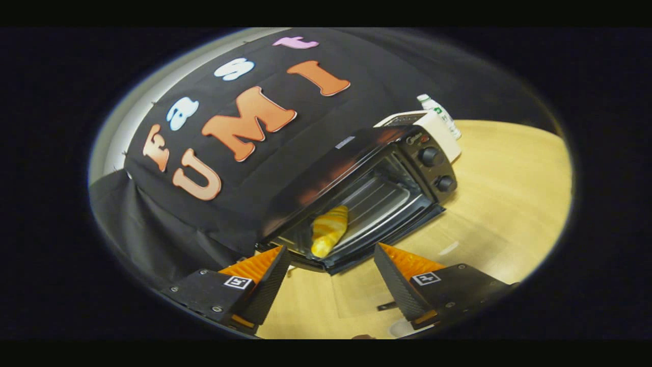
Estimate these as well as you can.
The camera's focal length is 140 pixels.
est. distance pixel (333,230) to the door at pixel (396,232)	13 centimetres.
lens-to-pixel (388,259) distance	9 centimetres.
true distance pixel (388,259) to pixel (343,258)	17 centimetres.
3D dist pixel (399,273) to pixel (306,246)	23 centimetres.
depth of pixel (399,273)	7 centimetres.
